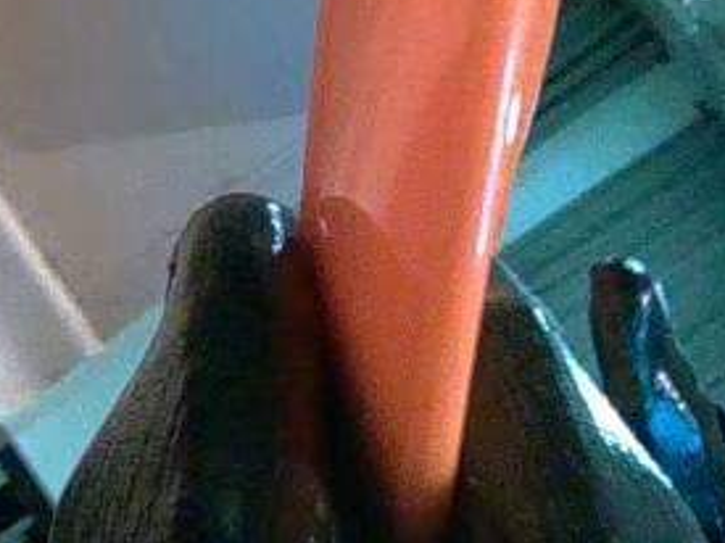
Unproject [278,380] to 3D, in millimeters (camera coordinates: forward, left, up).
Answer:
(67, 5, -7)

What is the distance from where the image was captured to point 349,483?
71 millimetres

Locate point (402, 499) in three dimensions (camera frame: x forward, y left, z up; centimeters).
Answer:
(6.5, -0.2, -1.3)

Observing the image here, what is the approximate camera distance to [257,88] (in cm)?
43.0

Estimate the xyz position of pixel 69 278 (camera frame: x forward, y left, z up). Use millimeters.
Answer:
(436, 121, -3)

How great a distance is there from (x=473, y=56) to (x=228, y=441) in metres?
0.026

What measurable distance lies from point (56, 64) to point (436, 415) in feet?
1.310

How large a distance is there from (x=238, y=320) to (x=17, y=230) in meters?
0.384

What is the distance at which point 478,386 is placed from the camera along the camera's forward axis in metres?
0.067

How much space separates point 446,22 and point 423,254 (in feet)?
0.044

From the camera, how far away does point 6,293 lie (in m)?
0.424

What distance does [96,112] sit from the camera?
0.431 m

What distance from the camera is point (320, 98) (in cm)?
7.6

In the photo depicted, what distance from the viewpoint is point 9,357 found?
0.423 metres

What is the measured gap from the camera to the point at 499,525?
61 mm

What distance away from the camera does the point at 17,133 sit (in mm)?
431
